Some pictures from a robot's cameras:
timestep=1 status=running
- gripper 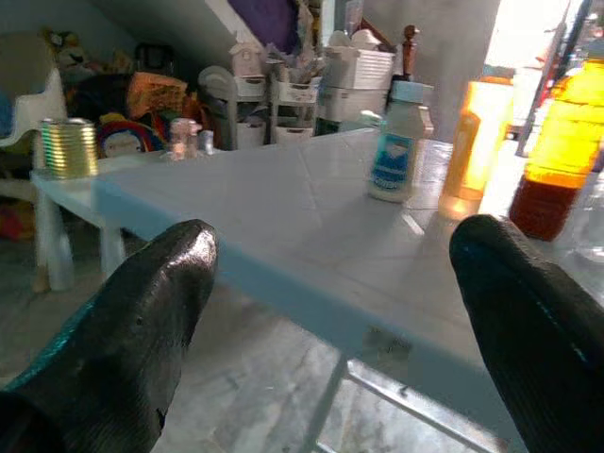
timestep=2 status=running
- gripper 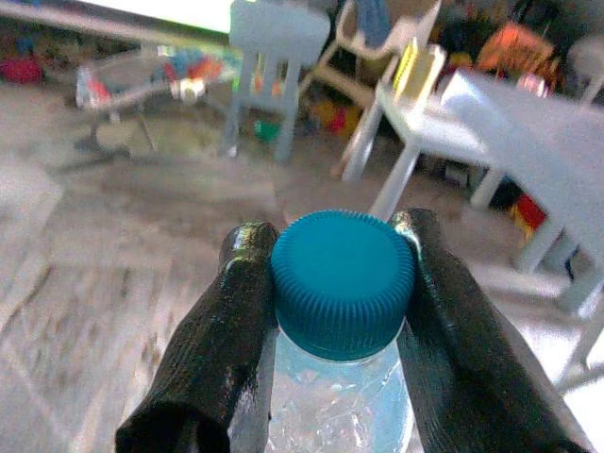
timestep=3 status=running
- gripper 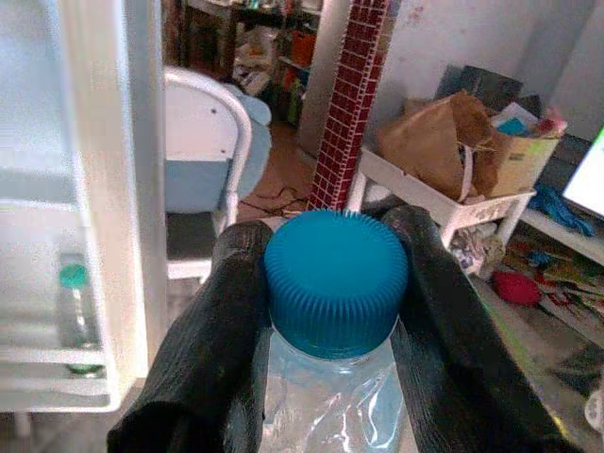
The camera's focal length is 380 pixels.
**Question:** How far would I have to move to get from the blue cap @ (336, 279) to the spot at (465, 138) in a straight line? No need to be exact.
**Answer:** 116 centimetres

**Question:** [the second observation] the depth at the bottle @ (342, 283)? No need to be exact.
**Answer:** 7 centimetres

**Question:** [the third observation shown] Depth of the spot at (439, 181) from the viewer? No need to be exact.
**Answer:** 114 centimetres

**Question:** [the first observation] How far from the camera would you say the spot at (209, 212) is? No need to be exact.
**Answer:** 37 centimetres

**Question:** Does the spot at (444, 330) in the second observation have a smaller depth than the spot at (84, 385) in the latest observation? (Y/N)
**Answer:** Y

